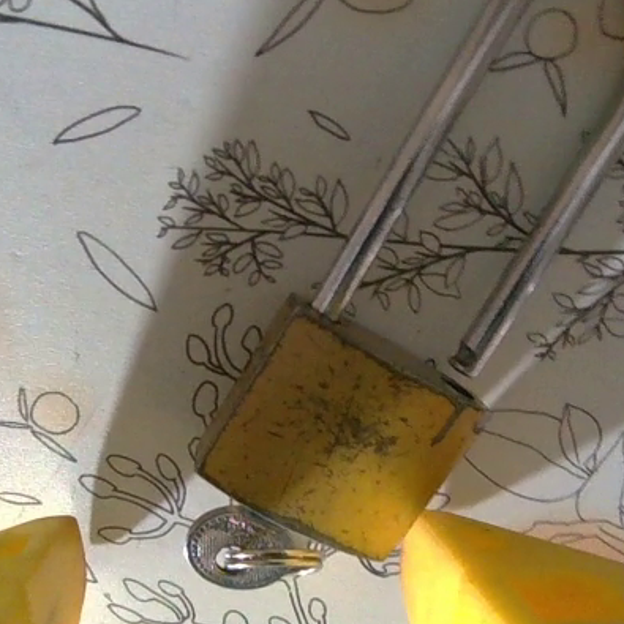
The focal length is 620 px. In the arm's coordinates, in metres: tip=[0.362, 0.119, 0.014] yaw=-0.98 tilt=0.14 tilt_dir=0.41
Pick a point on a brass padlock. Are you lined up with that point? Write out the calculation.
Brass padlock: at (337, 435)
Going straight down, the gripper lands at: (242, 537)
Offset right in the picture ≈ 0.011 m
Offset up in the picture ≈ 0.022 m
Picture right, in the arm's axes = (cos(yaw), sin(yaw)) = (cos(-0.98), sin(-0.98)) = (0.557, -0.830)
Picture up, in the arm's axes = (-sin(yaw), cos(yaw)) = (0.830, 0.557)
Move = offset right × picture right + offset up × picture up = 0.011 × (0.557, -0.830) + 0.022 × (0.830, 0.557) = (0.024, 0.003) m
Target = tip + move = (0.362, 0.119) + (0.024, 0.003) = (0.386, 0.122) m
Length of the move = √(0.024² + 0.003²) = 0.024 m
Lined up (within 0.02 m)? 0.024 ≥ 0.02, so no
